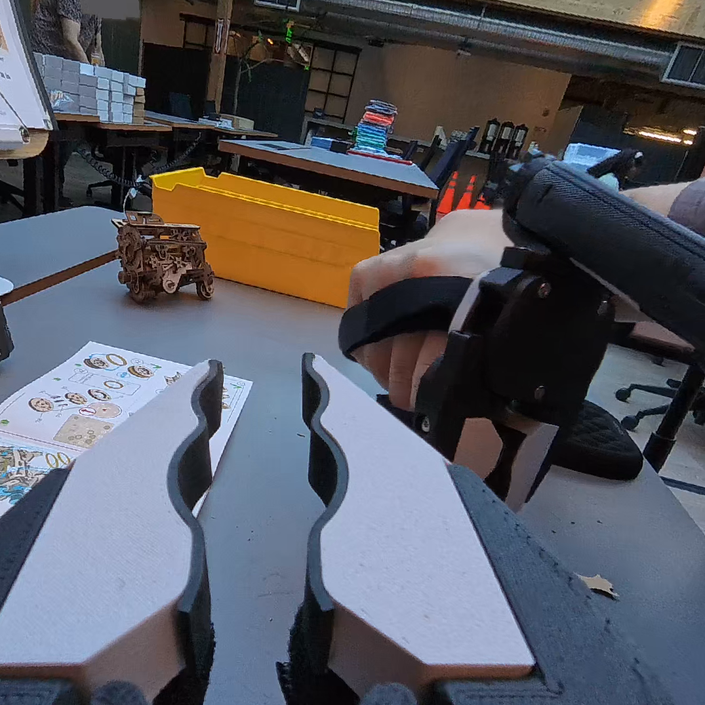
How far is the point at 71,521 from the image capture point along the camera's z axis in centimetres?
7.5

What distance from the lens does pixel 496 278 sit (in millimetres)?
205

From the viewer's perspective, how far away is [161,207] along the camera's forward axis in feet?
2.085

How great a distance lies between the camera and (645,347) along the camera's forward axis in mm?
542

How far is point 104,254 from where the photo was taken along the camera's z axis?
0.647m

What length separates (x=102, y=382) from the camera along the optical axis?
0.362m

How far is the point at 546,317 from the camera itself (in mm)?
214

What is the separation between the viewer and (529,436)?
23.7cm

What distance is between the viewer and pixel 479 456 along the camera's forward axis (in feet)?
0.724
